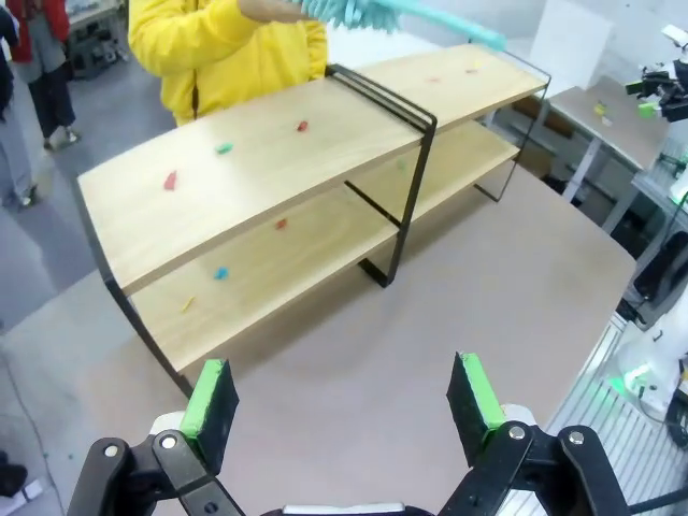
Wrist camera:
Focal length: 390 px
The direct distance between the surface at 90,283 and the surface at 440,457 works out to 167 centimeters.
The direct distance between the surface at 370,188 and the surface at 177,158 works out to 35 centimeters.
The direct distance between the surface at 396,476 and the surface at 592,241 works out to 78 centimeters.
From the viewpoint of this photo, the surface at 177,158 is 40 centimeters away.
The camera sees the surface at 370,188 at a depth of 67 centimeters.
The estimated depth of the surface at 375,427 from the camera is 59 centimeters.
The surface at 396,476 lies at roughly 54 centimeters from the camera.
